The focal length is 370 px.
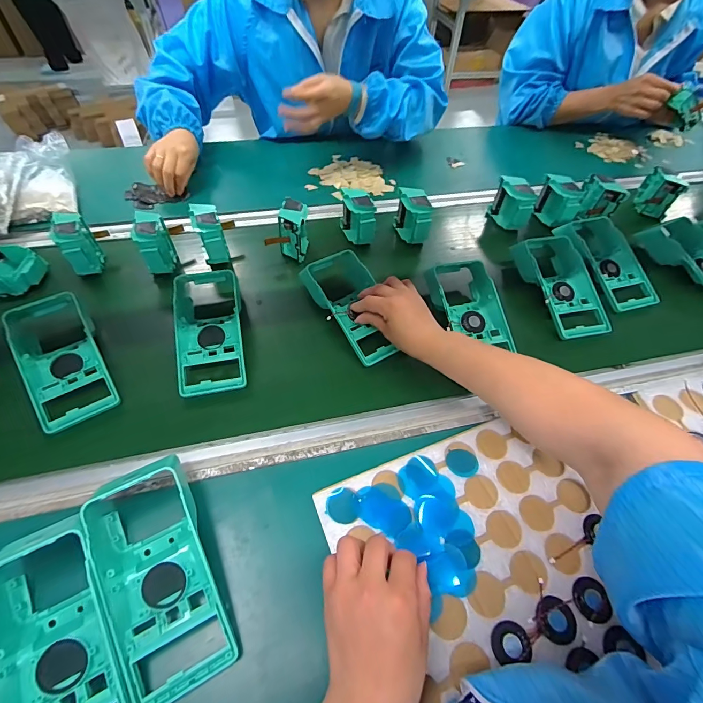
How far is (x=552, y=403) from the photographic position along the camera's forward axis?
0.35 m

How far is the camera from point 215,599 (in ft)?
1.04

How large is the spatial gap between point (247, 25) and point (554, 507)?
3.238ft

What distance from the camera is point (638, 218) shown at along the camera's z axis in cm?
79.3

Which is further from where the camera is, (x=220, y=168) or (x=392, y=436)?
(x=220, y=168)

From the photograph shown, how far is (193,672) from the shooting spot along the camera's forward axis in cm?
30.1

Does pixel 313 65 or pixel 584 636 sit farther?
pixel 313 65

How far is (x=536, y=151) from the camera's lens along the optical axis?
3.311 ft

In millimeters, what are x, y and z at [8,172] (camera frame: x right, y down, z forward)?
(-590, -308, 636)

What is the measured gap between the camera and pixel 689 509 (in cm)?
24.5

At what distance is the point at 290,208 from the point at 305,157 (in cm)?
39.9

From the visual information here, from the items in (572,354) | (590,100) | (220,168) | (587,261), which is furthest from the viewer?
(590,100)

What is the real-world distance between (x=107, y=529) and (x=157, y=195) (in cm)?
61.3

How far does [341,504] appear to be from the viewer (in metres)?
0.38

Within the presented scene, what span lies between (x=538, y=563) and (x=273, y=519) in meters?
0.26

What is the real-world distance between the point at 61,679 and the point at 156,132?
82.8cm

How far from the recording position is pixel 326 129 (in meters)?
0.90

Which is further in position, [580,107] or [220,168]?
[580,107]

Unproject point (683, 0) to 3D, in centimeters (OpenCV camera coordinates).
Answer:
(77.6, -82.0, 86.5)

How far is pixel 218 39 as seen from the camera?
0.77 meters

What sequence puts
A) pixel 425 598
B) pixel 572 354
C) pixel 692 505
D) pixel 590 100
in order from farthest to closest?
pixel 590 100 > pixel 572 354 > pixel 425 598 > pixel 692 505

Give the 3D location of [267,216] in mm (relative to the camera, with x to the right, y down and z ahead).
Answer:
(-148, -240, 656)

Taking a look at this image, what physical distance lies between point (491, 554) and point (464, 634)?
72mm
